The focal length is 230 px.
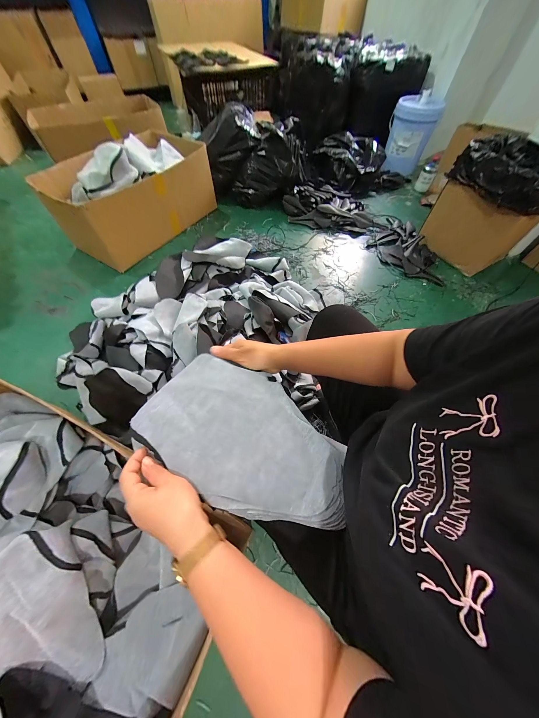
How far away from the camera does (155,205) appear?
3.564 feet

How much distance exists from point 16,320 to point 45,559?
1.090 m

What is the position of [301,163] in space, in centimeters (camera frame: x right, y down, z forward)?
(21.1, -130.7, 151.5)

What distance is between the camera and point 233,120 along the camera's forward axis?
1.208 meters

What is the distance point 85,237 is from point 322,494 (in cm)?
140.4

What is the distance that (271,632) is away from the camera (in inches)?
8.50

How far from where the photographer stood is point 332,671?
203mm

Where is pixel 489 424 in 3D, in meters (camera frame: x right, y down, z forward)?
(0.185, 0.055, 0.190)

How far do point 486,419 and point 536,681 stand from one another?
14.5 centimetres

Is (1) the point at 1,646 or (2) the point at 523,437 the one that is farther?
(1) the point at 1,646

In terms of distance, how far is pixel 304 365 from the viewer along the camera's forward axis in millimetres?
381

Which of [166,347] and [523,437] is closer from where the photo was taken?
[523,437]

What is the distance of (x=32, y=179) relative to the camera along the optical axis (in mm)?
942

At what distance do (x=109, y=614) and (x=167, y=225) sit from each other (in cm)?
144.8

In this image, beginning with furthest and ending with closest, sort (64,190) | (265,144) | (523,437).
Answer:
1. (265,144)
2. (64,190)
3. (523,437)

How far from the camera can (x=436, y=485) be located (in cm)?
20.9

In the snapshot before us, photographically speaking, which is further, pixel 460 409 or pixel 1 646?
pixel 1 646

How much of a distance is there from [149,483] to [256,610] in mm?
178

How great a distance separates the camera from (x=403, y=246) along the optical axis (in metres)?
1.273

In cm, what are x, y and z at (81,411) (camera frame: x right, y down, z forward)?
(-65.3, 18.2, 78.9)

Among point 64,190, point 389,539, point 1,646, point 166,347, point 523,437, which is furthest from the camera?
point 64,190

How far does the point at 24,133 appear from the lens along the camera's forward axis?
1.601m

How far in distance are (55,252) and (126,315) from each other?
29.56 inches
